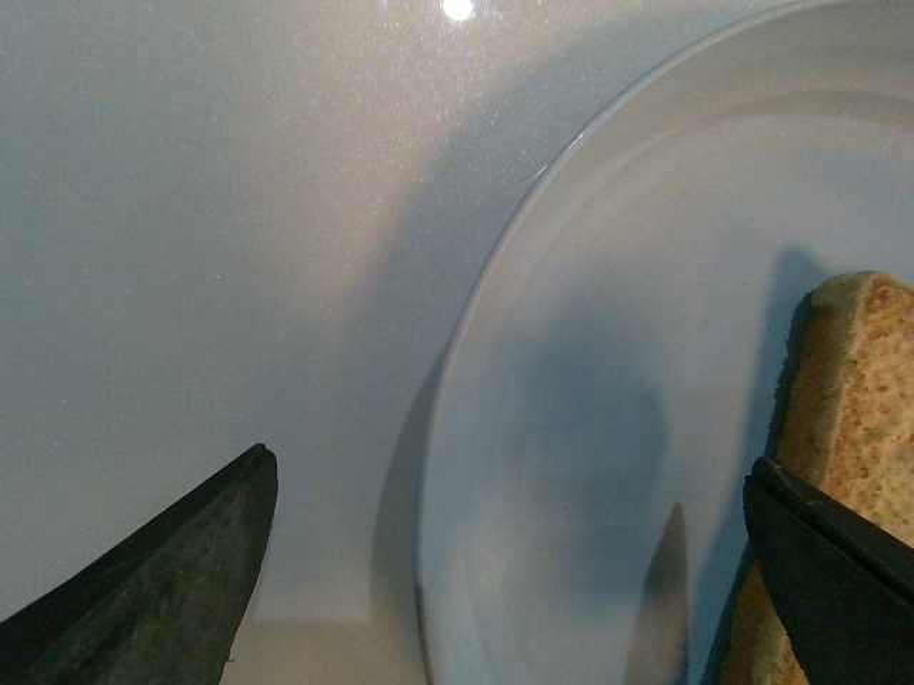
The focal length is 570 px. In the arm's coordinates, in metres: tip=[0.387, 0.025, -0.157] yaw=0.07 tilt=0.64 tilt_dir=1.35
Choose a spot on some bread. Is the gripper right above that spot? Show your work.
Bread: pixel (857, 386)
Where the gripper would land: (492, 464)
Gap right in the image: about 0.066 m
Gap up in the image: about 0.017 m
Image right, in the arm's axes = (cos(yaw), sin(yaw)) = (cos(0.07), sin(0.07)) = (0.998, 0.070)
Image up, in the arm's axes = (-sin(yaw), cos(yaw)) = (-0.070, 0.998)
Move = gap right * image right + gap up * image up = 0.066 * (0.998, 0.070) + 0.017 * (-0.070, 0.998) = (0.065, 0.022) m
New position = tip + move = (0.387, 0.025) + (0.065, 0.022) = (0.452, 0.047) m
Distance to move = sqrt(0.065^2 + 0.022^2) = 0.069 m
Lined up (within 0.02 m)? 0.069 >= 0.02, so no
